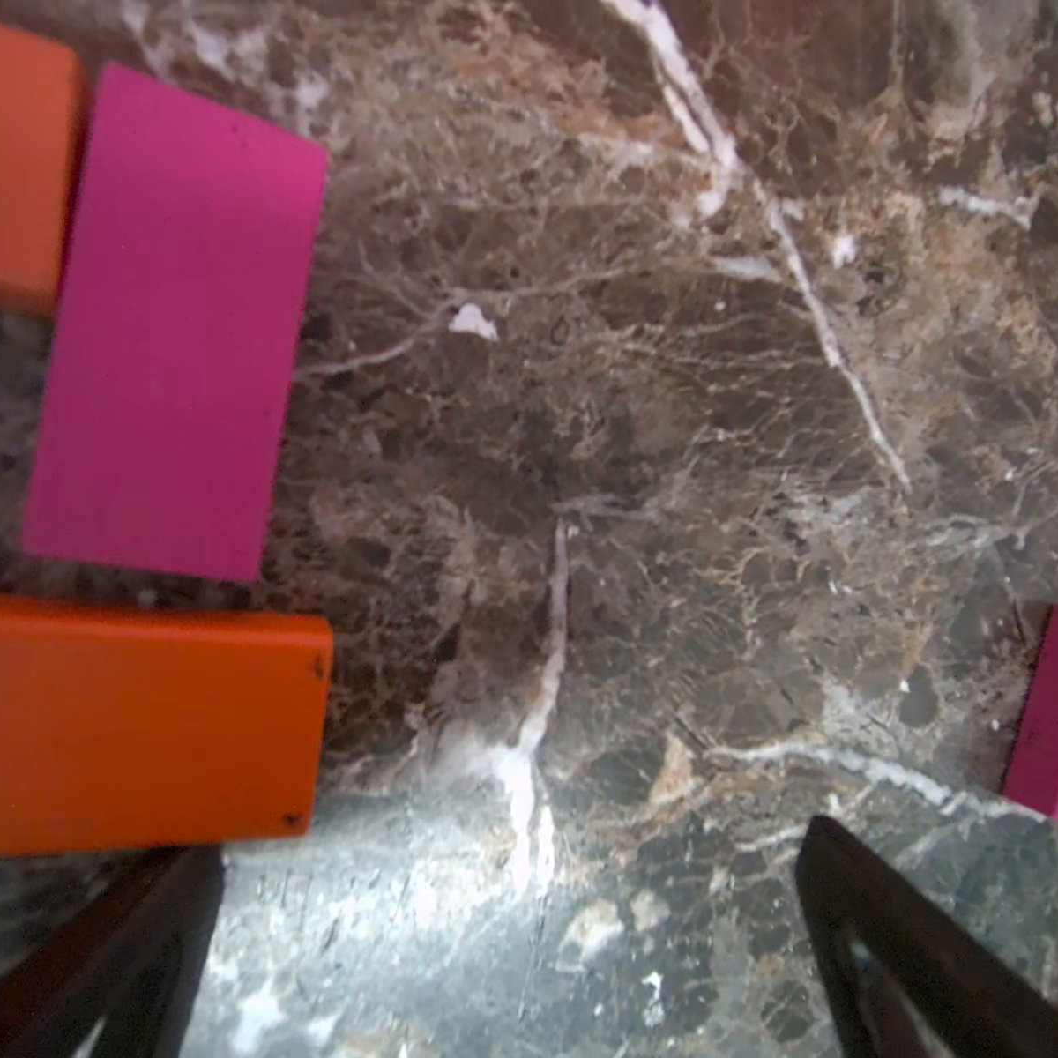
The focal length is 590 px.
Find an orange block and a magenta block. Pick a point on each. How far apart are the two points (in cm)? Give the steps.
Orange block: at (46, 724), depth ≈ 7.5 cm
Magenta block: at (174, 329), depth ≈ 7.9 cm
Gap across the image ≈ 5.0 cm
Depth gap = 7.9 - 7.5 = 0.4 cm
Distance = sqrt(gap across the image^2 + depth gap^2) = sqrt(5.0^2 + 0.4^2) = 5.0 cm
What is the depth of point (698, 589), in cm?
13.5
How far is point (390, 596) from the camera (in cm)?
10.8
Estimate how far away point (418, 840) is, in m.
0.112
